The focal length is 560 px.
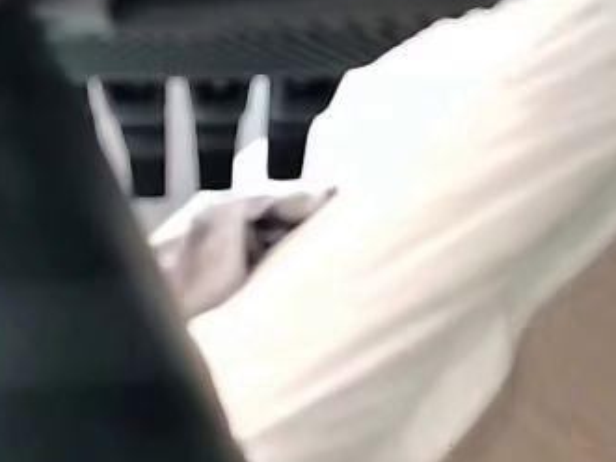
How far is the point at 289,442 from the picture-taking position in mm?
350

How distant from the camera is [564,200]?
1.393ft

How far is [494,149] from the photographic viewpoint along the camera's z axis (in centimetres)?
46.3

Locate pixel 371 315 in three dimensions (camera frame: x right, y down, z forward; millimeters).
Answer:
(40, 55, 385)

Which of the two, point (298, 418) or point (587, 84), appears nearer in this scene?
point (298, 418)

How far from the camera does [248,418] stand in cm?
36.0

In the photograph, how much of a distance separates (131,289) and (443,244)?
0.37 meters

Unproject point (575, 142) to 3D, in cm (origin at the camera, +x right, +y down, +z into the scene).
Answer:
(19.3, -6.6, 45.0)

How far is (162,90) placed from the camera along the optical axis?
0.11 m

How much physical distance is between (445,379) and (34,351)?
0.35 metres

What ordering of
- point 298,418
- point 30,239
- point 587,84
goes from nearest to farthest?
point 30,239 < point 298,418 < point 587,84

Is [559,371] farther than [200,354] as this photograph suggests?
Yes

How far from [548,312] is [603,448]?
0.353 ft

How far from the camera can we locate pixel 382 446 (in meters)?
0.36

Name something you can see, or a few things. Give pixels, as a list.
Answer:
- garment (233, 244)

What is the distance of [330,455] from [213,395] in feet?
1.03

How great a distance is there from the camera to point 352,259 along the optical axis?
1.401ft

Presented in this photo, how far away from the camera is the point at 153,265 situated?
0.06 m
